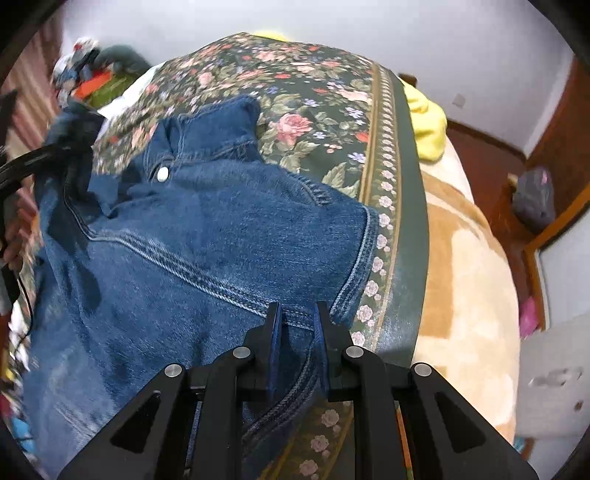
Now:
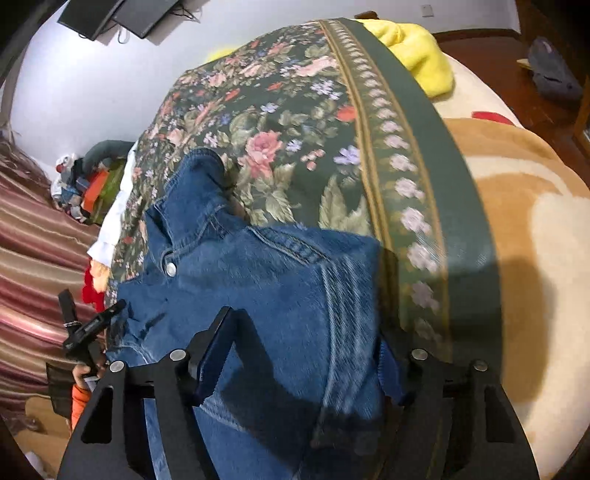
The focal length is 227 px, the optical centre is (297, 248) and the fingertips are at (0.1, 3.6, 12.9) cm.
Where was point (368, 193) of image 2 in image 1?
[362, 181]
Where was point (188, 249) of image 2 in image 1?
[197, 161]
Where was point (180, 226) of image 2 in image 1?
[197, 142]
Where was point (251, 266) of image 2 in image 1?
[271, 184]
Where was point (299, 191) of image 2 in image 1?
[312, 161]
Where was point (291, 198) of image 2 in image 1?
[303, 164]
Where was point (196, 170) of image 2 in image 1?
[243, 110]
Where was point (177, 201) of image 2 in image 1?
[207, 123]
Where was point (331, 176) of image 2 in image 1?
[342, 162]
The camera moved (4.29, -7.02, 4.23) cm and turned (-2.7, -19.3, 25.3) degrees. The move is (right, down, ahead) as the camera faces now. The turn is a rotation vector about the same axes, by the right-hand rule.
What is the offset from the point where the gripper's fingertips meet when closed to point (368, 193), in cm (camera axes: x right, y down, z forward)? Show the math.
In image 1: (362, 181)
Lens distortion: too large to triangulate
Depth ≈ 12.1 cm
Right of the camera ≈ 4.0 cm
Down from the camera ≈ -3.1 cm
From the fingertips = (right, down, depth) - fingertips = (4.0, -3.1, 12.1) - (0.1, 3.6, 12.9) = (3.9, -6.7, -0.8) cm
Between the fingers? no
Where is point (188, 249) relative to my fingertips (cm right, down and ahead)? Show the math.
In image 1: (197, 161)
Lens distortion: too large to triangulate
Depth ≈ 21.2 cm
Right of the camera ≈ -11.0 cm
Down from the camera ≈ 0.1 cm
From the fingertips = (right, down, depth) - fingertips = (-11.0, 0.1, 21.2) - (0.1, 3.6, 12.9) = (-11.1, -3.5, 8.3) cm
Between the fingers? no
